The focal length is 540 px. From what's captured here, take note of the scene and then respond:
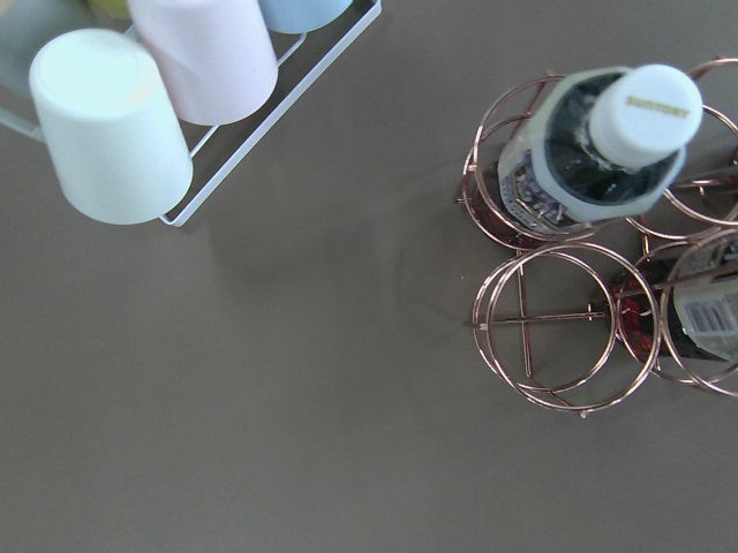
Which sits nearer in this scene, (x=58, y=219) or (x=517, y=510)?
(x=517, y=510)

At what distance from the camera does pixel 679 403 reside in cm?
37.0

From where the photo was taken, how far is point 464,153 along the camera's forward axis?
0.384m

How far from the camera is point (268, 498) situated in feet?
1.266

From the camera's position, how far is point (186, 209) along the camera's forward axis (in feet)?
1.292

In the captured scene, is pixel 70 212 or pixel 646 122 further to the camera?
pixel 70 212

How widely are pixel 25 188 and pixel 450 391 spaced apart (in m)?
0.351

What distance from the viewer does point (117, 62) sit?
0.777ft

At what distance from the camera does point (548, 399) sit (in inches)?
14.74

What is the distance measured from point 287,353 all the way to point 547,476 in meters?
0.202

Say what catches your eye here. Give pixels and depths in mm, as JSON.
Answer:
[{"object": "basket", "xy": [554, 323], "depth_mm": 377}]

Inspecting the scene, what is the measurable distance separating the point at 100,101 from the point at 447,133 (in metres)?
0.233

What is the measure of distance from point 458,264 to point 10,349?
340mm

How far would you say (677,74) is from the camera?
0.188 meters

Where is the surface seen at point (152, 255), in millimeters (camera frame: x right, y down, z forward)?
(-160, -18, 397)

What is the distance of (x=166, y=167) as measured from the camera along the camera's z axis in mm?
272

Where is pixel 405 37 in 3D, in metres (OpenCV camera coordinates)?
(0.026, -0.176, 0.389)

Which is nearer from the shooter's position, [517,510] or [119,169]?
[119,169]
